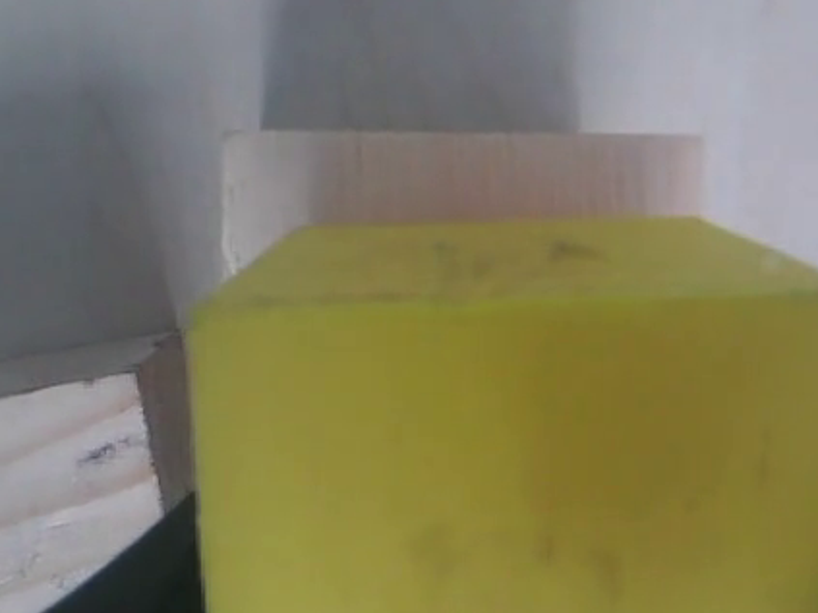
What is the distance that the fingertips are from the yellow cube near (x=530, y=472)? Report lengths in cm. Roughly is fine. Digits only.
4

